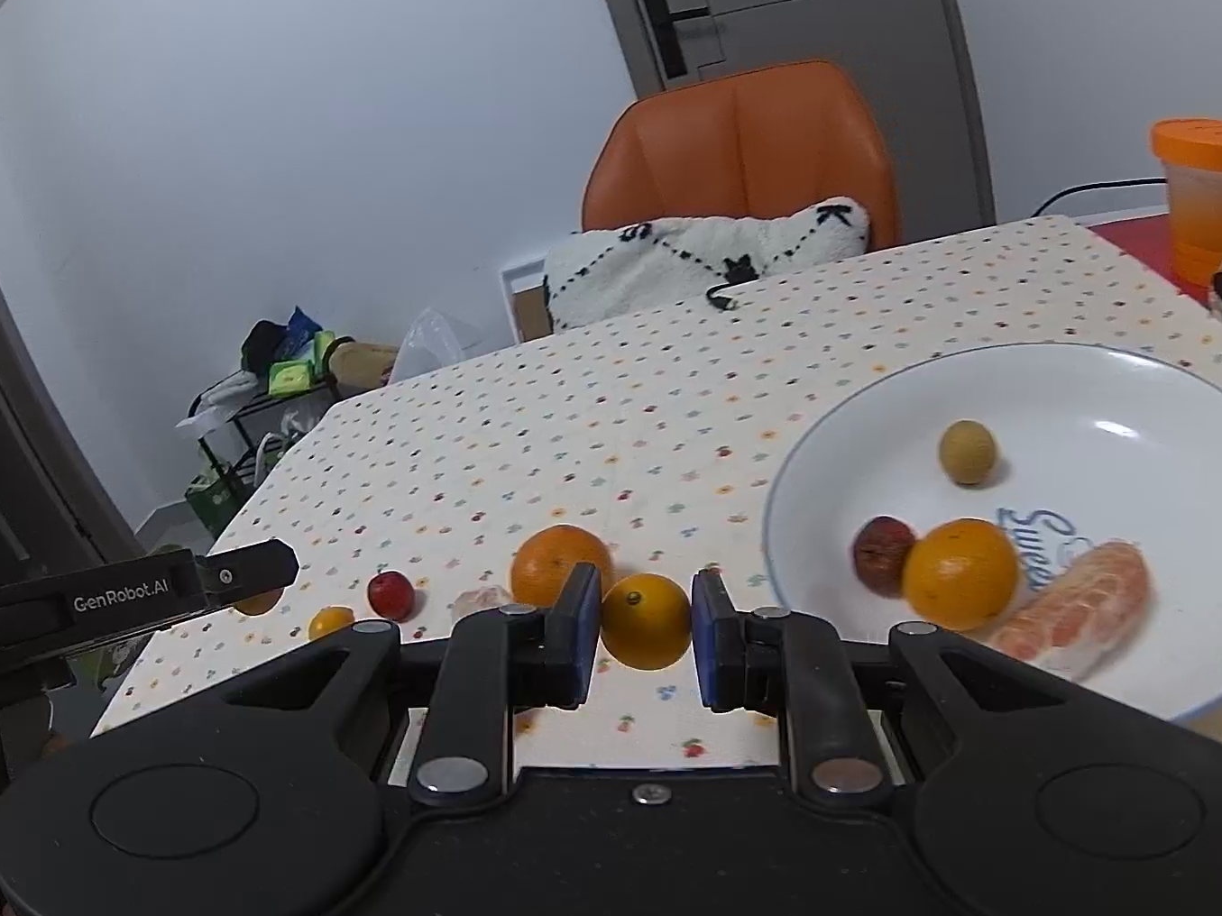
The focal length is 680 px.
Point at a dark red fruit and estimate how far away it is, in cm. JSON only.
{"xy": [883, 553], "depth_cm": 22.5}
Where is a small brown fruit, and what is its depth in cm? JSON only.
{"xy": [969, 452], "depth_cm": 25.9}
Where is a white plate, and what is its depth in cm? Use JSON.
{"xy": [1174, 402], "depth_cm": 22.5}
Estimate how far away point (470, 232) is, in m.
1.76
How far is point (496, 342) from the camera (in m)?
1.90
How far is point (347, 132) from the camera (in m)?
1.62
